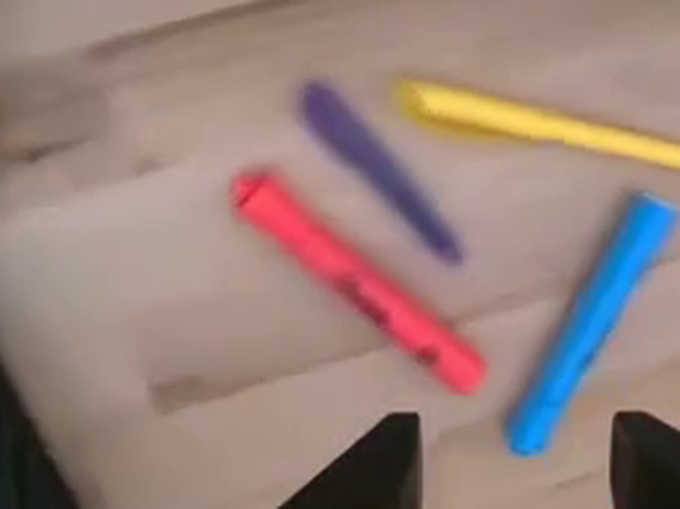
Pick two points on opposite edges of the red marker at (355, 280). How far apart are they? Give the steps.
Real size ≈ 12.4 cm
Edge pixels: (240, 180), (477, 387)
Apparent size = √((477 − 240)² + (387 − 180)²) = 315 px
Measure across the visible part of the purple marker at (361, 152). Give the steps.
Real size ≈ 8.7 cm
Edge pixels: (302, 88), (458, 258)
Apparent size = √((458 − 302)² + (258 − 88)²) = 231 px
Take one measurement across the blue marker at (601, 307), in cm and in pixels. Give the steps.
Real size ≈ 12.0 cm
Edge pixels: (519, 454), (660, 202)
Apparent size = √((660 − 519)² + (454 − 202)²) = 289 px
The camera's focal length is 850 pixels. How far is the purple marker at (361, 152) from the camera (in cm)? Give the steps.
Distance = focal length × real size ÷ apparent size = 850 × 8.7 ÷ 231 = 32.0 cm
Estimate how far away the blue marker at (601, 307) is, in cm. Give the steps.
Distance = focal length × real size ÷ apparent size = 850 × 12.0 ÷ 289 = 35.3 cm
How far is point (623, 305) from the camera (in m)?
0.344
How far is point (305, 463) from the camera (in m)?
0.360
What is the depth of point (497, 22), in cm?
30.4
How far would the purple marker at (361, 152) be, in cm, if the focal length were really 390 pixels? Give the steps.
Distance = focal length × real size ÷ apparent size = 390 × 8.7 ÷ 231 = 14.7 cm
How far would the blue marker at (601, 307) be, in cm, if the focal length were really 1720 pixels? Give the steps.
Distance = focal length × real size ÷ apparent size = 1720 × 12.0 ÷ 289 = 71.4 cm
